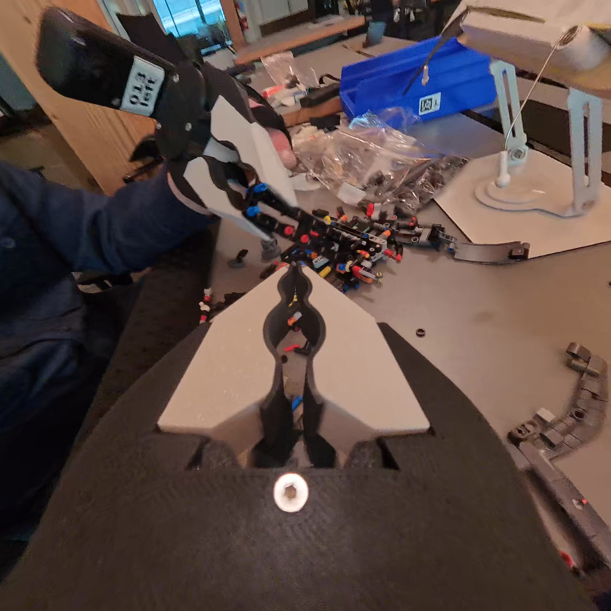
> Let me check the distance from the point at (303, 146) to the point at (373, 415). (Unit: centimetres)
56 cm
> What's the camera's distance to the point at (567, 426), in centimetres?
19 cm
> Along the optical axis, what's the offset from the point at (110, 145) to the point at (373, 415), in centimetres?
-60 cm
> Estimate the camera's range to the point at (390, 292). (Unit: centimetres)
31 cm
